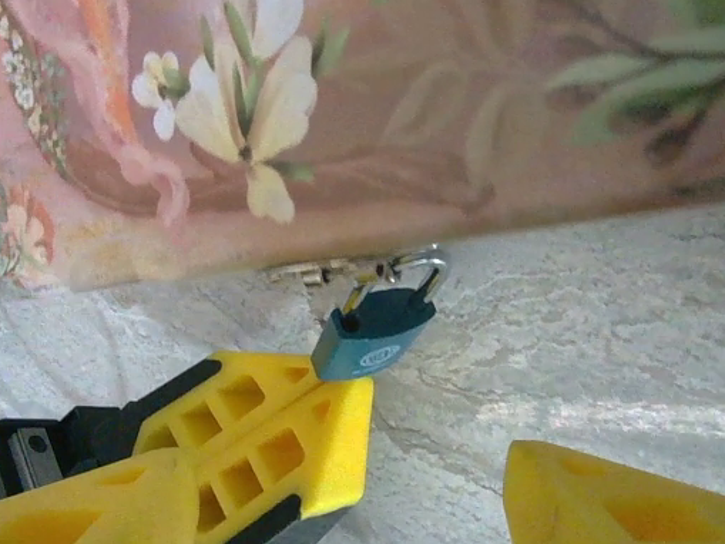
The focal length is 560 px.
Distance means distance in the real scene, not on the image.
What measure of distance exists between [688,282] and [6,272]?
0.153 m

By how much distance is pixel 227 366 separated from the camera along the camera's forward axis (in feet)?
0.503

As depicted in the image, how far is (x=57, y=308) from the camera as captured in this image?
0.280 metres

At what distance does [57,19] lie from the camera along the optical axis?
91 millimetres

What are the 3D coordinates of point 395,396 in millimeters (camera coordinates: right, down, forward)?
(10, 40, 179)

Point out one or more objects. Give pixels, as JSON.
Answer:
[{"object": "box", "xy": [457, 63]}]

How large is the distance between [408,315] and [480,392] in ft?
0.134

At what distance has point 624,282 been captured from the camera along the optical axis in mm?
135

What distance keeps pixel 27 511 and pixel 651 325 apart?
0.130 metres

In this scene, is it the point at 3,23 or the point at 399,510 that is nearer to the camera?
the point at 3,23

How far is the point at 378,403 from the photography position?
0.602ft

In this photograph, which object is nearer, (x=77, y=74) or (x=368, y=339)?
(x=77, y=74)

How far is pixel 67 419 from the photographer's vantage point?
179 millimetres

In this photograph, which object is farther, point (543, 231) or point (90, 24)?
point (543, 231)

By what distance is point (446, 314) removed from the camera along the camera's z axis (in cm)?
16.2

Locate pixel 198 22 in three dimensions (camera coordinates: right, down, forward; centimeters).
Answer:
(-2.3, -3.5, 7.7)

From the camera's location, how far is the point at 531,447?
8.4cm

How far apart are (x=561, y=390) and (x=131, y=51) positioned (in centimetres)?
12.8
